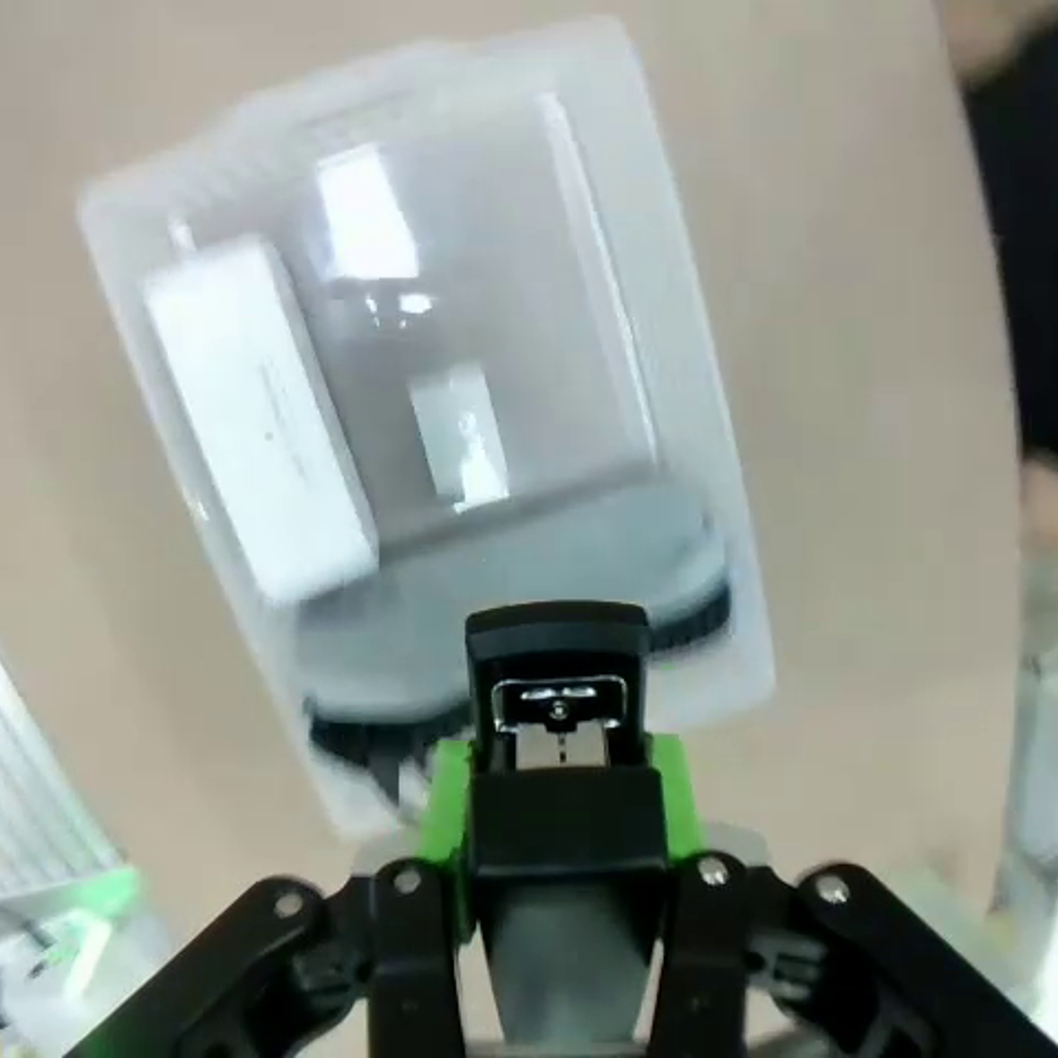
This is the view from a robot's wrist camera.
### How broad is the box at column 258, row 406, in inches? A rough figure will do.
I'd put it at 2 inches.

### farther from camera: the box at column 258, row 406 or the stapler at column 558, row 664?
The box is the more distant one.

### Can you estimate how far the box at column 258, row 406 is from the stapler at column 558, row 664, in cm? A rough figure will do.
Approximately 19 centimeters.

